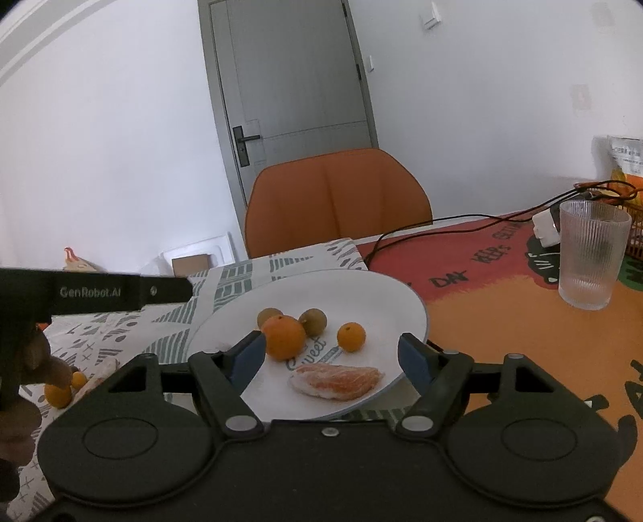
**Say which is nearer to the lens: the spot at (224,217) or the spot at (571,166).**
spot at (571,166)

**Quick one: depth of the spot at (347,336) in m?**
0.241

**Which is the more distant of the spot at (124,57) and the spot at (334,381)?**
spot at (124,57)

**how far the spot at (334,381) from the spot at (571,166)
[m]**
0.661

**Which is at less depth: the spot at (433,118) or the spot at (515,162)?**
spot at (515,162)

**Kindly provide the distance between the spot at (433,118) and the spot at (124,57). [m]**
1.842

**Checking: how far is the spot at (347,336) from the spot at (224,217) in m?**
1.596

